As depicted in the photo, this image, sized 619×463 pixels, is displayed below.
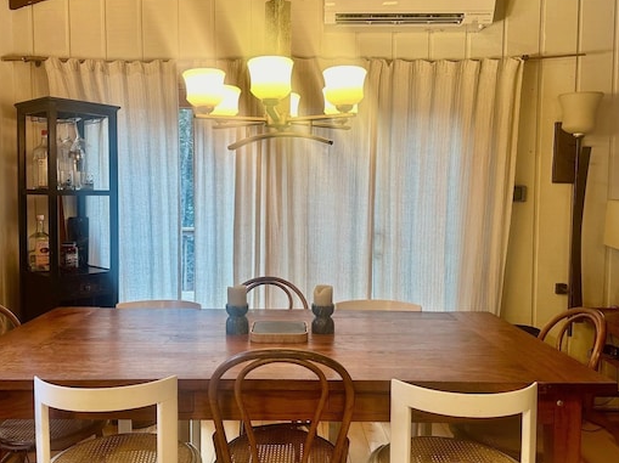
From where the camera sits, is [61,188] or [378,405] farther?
[61,188]

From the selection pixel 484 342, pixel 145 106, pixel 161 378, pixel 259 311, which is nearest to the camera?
pixel 161 378

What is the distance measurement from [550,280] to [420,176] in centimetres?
107

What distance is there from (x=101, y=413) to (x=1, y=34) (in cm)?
261

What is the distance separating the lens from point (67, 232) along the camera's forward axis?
3.00 metres

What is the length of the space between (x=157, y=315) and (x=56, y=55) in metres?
1.93

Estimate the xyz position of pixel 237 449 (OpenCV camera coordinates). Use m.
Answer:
(-0.25, 0.75, 1.71)

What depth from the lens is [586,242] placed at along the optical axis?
3.29 metres

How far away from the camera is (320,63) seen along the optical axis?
3.16 meters

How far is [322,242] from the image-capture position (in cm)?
320

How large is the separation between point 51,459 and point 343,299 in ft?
6.48

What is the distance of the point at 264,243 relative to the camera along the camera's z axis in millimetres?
3153

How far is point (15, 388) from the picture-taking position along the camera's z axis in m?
1.47

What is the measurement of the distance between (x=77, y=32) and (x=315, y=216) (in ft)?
6.24

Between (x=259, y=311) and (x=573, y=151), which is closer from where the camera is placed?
(x=259, y=311)

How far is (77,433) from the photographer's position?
6.09 feet

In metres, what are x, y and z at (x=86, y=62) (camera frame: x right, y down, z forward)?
(-1.38, -1.05, 3.06)

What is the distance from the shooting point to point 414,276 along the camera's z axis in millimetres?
3219

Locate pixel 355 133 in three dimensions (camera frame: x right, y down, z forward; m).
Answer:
(0.29, -0.62, 3.17)

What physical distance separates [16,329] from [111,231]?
3.35 feet

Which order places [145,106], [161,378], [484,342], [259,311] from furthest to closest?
1. [145,106]
2. [259,311]
3. [484,342]
4. [161,378]

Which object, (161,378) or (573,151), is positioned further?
(573,151)

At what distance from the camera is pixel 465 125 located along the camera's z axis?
3.16 metres
